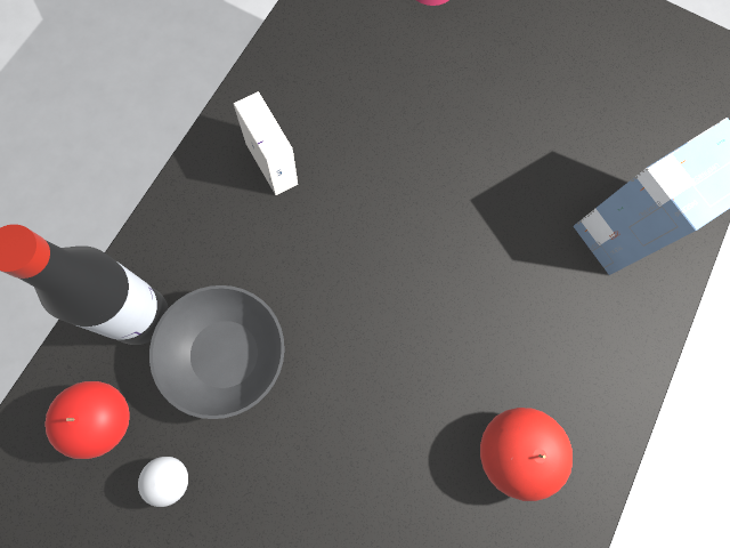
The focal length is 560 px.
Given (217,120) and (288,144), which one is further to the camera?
(217,120)

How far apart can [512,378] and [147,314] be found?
1.174 feet

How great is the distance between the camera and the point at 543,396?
566 mm

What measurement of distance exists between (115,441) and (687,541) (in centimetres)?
134.0

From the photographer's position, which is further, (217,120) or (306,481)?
(217,120)

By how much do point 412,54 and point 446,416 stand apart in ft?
1.346

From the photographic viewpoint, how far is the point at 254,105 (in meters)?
0.535

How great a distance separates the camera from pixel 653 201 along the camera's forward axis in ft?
1.587

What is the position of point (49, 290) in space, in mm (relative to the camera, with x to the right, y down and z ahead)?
(-215, 11, 384)

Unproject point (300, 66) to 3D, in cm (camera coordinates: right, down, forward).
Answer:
(-7.4, -23.7, 64.4)

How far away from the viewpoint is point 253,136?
527 mm

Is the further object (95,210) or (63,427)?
(95,210)

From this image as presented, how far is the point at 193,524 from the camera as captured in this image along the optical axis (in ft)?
1.703

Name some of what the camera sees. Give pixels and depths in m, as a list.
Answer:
- box (662, 201): 0.474 m
- bowl (217, 352): 0.555 m
- ball (163, 481): 0.488 m

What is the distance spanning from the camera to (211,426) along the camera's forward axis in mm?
541

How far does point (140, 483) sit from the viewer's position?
49.2 cm

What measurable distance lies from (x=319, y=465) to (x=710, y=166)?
0.436m

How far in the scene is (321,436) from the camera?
0.545m
